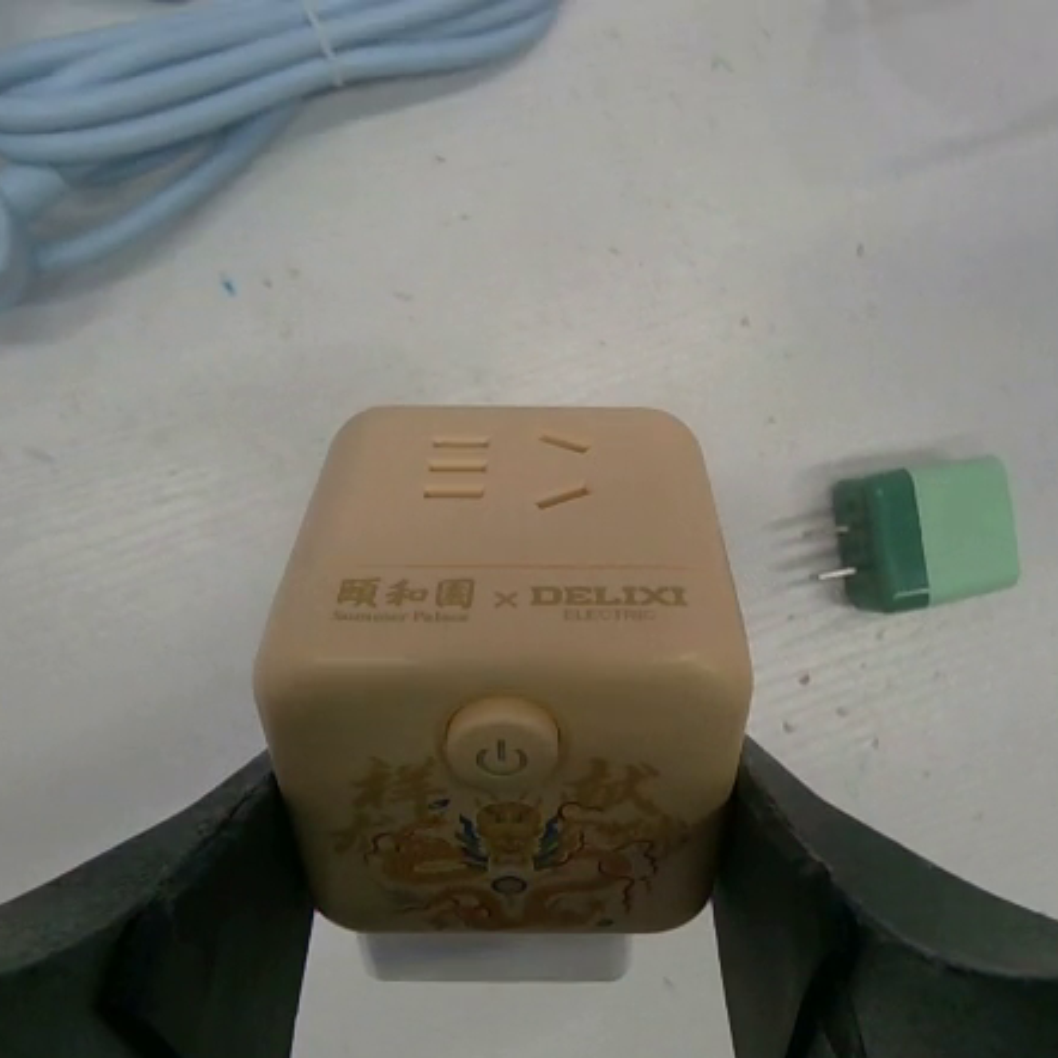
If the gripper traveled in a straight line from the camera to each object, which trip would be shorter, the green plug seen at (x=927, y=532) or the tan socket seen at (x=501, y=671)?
The tan socket.
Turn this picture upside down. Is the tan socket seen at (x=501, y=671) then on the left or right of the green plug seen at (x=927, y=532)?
Right.
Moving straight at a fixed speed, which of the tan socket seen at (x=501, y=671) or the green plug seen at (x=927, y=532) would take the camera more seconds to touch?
The green plug.
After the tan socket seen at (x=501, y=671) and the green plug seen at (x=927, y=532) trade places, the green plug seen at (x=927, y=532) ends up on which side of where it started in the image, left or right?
Left.
